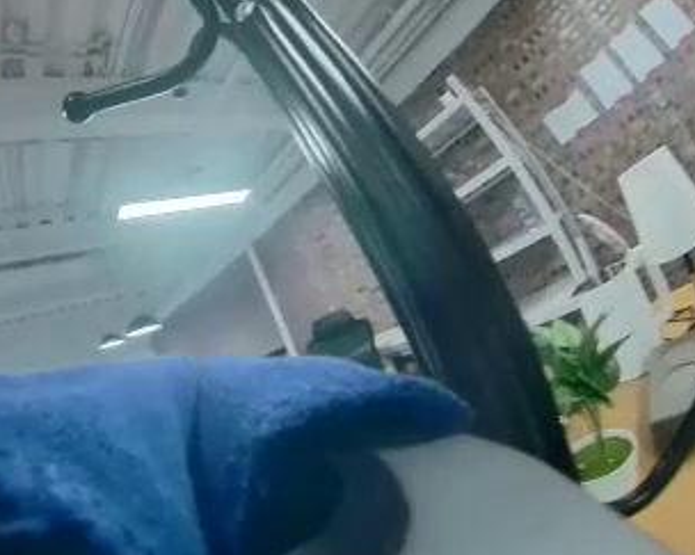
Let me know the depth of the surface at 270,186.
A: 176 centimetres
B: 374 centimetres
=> B
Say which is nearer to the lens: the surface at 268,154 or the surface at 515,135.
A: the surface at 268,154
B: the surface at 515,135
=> B
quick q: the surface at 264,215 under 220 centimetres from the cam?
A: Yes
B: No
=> B
